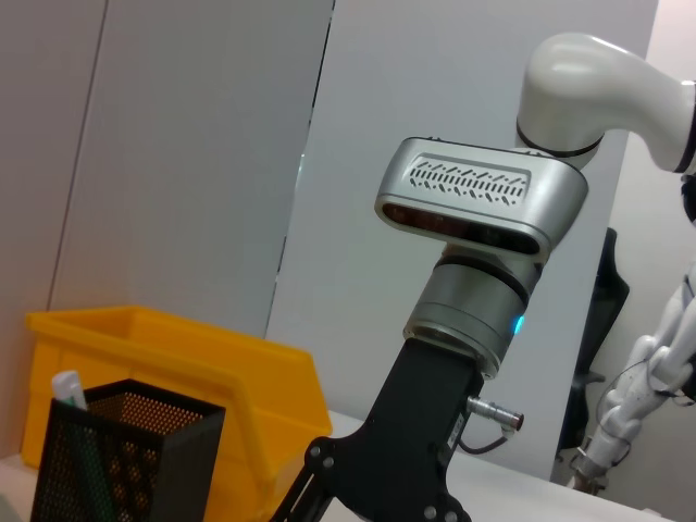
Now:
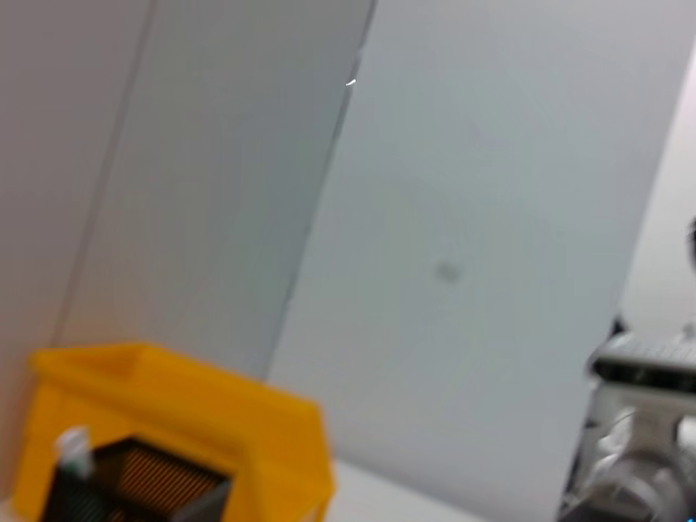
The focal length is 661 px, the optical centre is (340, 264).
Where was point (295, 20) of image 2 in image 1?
out of view
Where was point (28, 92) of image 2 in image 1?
out of view
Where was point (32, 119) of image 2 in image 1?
out of view
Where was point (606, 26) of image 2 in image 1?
out of view
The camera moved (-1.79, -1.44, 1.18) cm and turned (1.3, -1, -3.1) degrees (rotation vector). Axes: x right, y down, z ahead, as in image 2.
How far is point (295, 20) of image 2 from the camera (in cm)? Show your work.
Match in image 1: out of view, so can't triangulate
Depth by eye ≈ 79.7 cm
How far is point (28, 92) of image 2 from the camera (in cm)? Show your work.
Match in image 1: out of view, so can't triangulate
Depth by eye ≈ 48.0 cm
